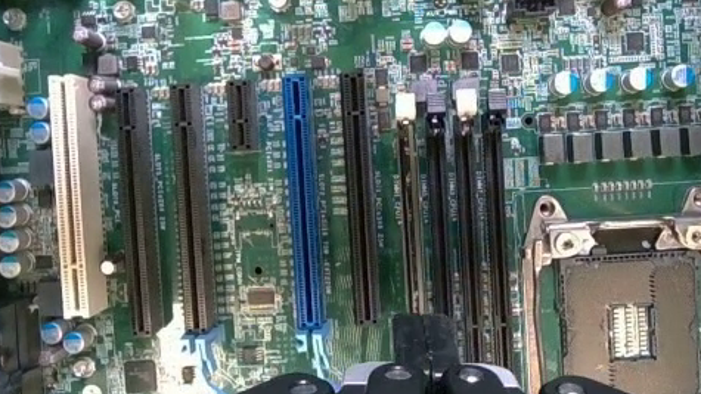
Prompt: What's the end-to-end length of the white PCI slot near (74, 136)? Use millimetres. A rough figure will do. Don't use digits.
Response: eighty-five millimetres

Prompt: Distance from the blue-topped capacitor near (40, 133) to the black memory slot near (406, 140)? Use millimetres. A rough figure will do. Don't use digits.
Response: one hundred thirty-four millimetres

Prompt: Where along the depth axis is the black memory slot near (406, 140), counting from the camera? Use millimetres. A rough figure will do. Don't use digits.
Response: two hundred twelve millimetres

